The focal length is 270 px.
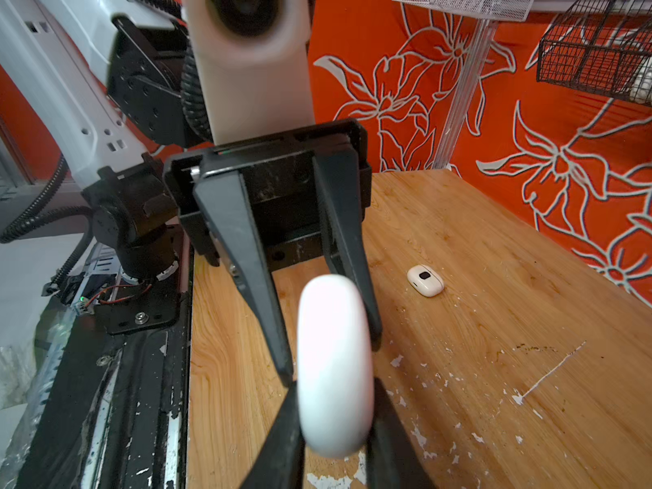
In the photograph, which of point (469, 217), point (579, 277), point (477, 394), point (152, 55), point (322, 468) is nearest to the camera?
point (152, 55)

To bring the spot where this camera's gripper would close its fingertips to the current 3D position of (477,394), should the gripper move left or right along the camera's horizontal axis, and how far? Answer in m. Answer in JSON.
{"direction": "right", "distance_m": 0.172}

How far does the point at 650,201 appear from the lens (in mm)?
456

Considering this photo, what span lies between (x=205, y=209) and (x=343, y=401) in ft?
0.282

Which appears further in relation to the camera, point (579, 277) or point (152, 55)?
point (579, 277)

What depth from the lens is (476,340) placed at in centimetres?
36.8

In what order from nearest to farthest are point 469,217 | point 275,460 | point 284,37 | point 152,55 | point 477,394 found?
1. point 275,460
2. point 284,37
3. point 152,55
4. point 477,394
5. point 469,217

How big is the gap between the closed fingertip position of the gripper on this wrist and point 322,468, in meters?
0.206

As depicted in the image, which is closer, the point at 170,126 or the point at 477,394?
the point at 170,126

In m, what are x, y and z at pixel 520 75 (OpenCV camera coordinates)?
(0.464, -0.379, 0.625)

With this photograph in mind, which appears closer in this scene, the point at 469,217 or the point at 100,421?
the point at 100,421

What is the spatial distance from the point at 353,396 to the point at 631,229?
696 millimetres

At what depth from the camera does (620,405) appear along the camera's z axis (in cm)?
31.7

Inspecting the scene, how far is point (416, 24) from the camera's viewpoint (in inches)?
24.65

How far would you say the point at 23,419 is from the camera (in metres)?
0.258

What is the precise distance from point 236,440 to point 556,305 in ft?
1.614

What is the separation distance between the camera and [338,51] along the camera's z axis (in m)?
0.607

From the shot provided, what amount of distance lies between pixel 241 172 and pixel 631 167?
0.694 m

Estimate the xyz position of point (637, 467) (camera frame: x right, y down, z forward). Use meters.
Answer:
(0.313, 0.210, 0.271)

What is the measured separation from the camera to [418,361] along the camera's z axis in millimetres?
337

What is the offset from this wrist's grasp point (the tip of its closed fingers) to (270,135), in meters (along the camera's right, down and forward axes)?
(-0.030, -0.099, 0.040)

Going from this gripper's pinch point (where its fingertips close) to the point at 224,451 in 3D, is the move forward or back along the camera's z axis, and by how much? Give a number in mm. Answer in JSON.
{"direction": "forward", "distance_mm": 157}

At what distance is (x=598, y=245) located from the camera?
1.743ft

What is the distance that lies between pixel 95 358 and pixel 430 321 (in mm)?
400

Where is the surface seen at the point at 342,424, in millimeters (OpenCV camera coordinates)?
(4, 41, 67)

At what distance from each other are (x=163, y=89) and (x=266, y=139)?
121 millimetres

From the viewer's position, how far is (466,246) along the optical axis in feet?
1.747
